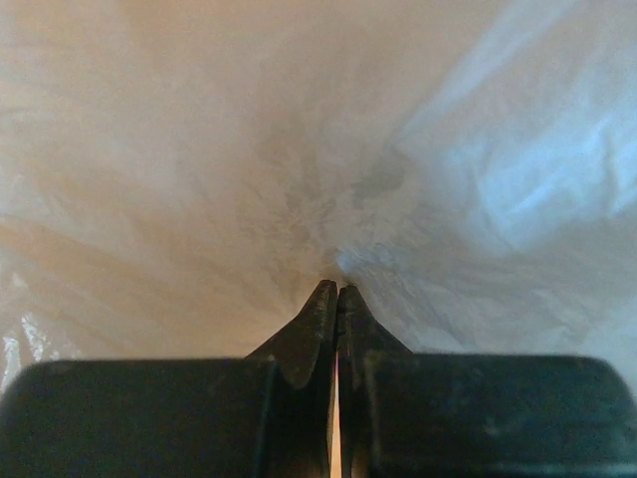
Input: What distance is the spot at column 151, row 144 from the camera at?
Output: 12.3 centimetres
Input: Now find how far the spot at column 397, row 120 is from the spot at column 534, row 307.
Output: 7.1 centimetres
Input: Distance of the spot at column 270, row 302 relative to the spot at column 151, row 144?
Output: 5.9 centimetres
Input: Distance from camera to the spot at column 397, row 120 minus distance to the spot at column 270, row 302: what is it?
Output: -2.4 centimetres
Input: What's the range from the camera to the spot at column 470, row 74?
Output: 11.2 centimetres
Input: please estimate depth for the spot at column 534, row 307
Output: 12.9 centimetres
